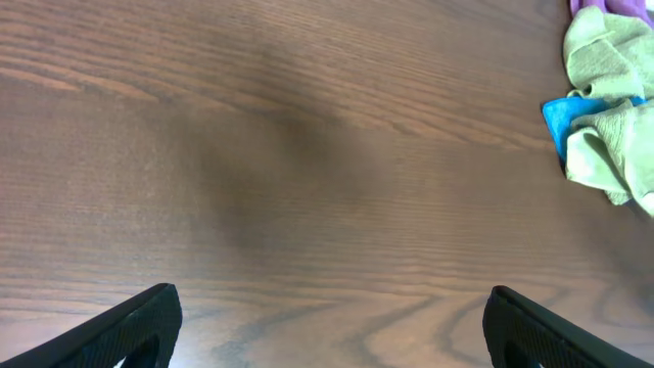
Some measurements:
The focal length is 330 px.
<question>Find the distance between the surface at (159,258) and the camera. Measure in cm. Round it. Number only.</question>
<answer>27</answer>
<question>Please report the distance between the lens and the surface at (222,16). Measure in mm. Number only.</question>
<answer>342</answer>
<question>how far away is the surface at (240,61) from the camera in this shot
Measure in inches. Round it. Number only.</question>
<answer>13</answer>
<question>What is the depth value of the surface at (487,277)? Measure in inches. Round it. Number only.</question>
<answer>15</answer>
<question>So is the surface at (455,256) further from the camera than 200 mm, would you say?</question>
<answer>yes</answer>
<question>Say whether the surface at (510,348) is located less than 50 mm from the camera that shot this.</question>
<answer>no</answer>
